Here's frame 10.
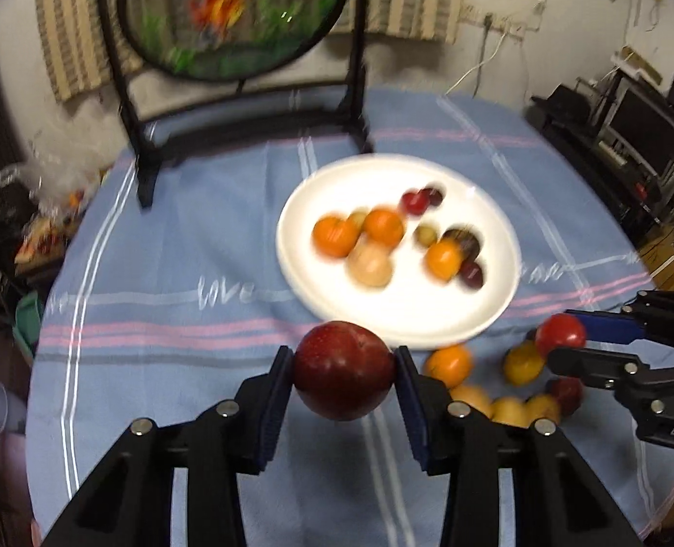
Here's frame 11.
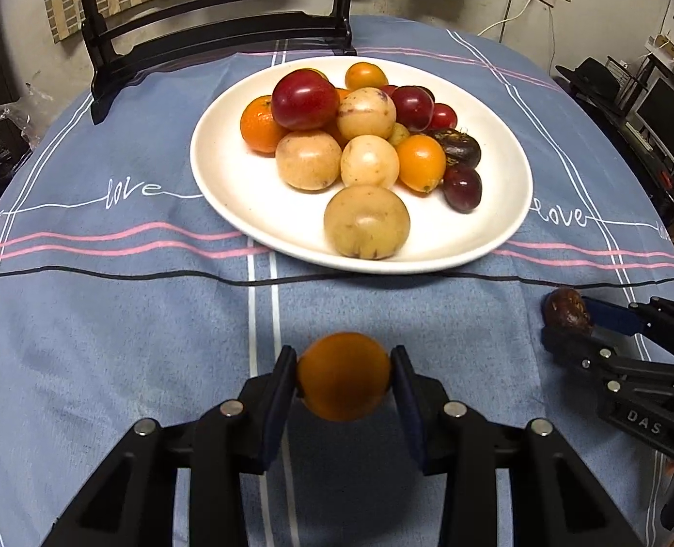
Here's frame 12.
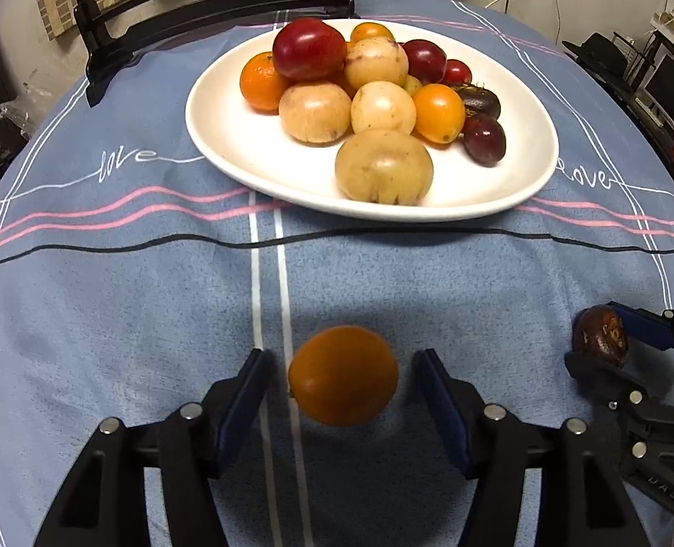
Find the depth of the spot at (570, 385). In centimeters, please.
Roughly 11.2 centimeters
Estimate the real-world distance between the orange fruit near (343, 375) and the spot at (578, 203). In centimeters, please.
Roughly 20.3 centimeters
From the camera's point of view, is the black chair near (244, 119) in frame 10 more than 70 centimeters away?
No
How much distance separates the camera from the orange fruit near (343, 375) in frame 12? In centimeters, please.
Roughly 9.4 centimeters
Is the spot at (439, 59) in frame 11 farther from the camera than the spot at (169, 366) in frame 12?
Yes
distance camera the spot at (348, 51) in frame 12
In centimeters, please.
Roughly 14.0 centimeters
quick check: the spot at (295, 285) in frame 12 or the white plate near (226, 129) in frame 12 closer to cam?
The spot at (295, 285) in frame 12
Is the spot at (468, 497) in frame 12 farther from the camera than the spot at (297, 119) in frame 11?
No
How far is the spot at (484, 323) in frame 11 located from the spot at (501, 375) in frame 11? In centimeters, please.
Roughly 3.4 centimeters
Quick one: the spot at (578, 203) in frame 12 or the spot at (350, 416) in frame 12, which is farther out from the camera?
The spot at (578, 203) in frame 12
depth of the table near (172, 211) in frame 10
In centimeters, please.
Roughly 34.8 centimeters
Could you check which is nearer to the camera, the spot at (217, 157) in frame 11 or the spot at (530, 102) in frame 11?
The spot at (217, 157) in frame 11
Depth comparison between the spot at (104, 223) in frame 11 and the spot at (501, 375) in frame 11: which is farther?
The spot at (104, 223) in frame 11
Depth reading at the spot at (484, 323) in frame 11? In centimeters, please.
Roughly 16.0 centimeters
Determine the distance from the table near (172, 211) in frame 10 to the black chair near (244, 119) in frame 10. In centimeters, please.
Roughly 17.2 centimeters
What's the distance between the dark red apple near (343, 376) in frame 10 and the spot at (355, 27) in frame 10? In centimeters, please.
Roughly 42.7 centimeters
